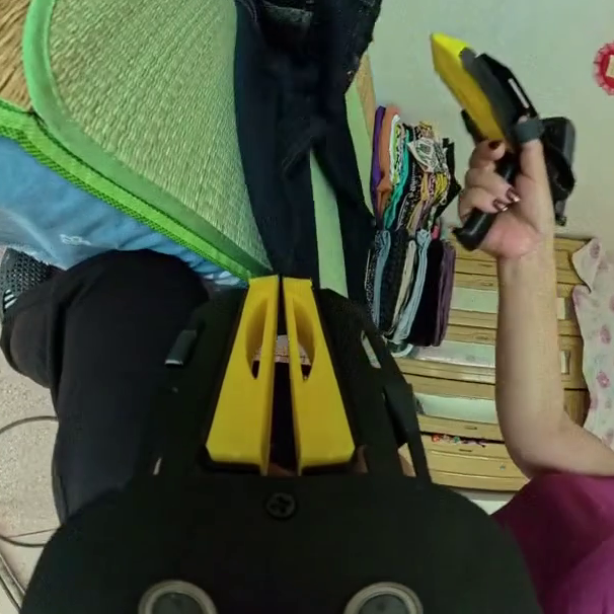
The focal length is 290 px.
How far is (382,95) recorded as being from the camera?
1188 mm

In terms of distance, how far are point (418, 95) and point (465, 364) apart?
194.9cm

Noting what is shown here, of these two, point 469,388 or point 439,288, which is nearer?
point 439,288

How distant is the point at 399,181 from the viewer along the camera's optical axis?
3.796ft

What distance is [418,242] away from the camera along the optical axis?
49.52 inches

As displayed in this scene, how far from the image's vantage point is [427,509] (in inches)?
1.95

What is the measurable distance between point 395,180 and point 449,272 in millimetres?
484

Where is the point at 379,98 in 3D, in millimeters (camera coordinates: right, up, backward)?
(393, 1053, -1208)

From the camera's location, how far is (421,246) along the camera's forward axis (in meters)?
1.251

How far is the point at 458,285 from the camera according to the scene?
223.7 cm

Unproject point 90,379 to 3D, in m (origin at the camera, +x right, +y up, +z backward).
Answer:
(-0.152, -0.054, -0.163)

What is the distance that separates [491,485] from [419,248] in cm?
195.1

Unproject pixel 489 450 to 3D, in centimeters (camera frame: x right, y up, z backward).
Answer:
(142.3, -111.2, -181.8)

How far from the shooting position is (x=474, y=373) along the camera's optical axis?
2101 mm

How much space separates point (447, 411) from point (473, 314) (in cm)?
82.2

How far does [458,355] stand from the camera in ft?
7.124

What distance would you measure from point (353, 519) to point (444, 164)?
1.436 metres

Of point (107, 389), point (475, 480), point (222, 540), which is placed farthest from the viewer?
point (475, 480)

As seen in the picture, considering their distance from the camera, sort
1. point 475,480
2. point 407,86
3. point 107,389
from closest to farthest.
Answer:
point 107,389 < point 407,86 < point 475,480

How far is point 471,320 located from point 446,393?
0.630 metres

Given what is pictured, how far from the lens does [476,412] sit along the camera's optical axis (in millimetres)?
2035

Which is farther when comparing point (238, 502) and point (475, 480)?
point (475, 480)

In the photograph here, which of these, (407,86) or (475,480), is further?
(475,480)
